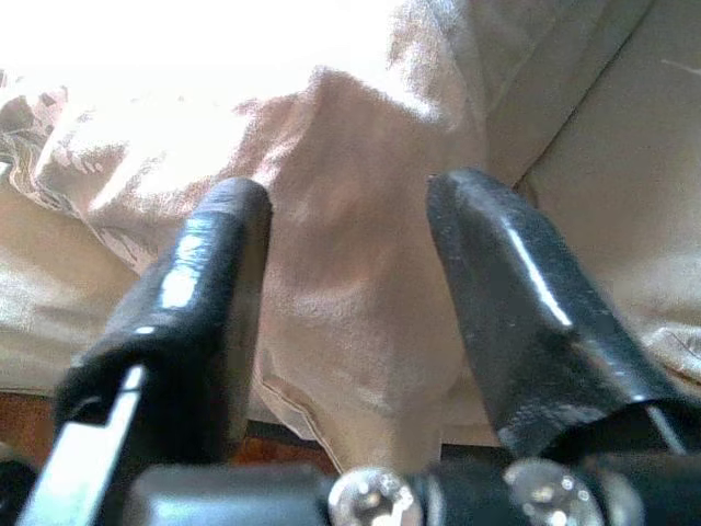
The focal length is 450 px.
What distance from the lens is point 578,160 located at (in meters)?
0.236

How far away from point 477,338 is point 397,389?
0.072 m

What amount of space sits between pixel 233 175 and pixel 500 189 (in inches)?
2.82

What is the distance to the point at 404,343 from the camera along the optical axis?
0.136 meters

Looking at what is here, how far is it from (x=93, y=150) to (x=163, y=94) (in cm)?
3.2

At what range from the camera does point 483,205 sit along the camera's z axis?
0.237 ft

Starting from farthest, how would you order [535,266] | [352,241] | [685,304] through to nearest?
[685,304]
[352,241]
[535,266]

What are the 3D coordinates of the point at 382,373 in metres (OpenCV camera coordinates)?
(0.008, 0.036, 0.137)

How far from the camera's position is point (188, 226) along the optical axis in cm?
7.0

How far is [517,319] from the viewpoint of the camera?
0.204 feet

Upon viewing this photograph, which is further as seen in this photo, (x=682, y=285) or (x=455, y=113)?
(x=682, y=285)

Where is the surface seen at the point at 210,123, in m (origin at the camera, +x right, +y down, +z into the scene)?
(-0.042, -0.040, 0.126)

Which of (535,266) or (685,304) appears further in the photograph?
(685,304)

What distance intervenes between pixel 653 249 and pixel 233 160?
0.207m

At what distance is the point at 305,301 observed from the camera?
12.9 centimetres

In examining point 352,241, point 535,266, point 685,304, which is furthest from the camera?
point 685,304

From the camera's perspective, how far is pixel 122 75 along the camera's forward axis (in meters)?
0.144

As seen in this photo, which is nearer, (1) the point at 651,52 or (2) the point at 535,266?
(2) the point at 535,266

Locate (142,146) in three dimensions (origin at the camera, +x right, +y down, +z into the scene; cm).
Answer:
(-6.8, -3.6, 13.6)

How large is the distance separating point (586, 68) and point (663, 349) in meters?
0.150

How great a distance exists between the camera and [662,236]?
0.716 ft

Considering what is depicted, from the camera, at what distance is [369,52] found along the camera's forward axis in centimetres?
12.4
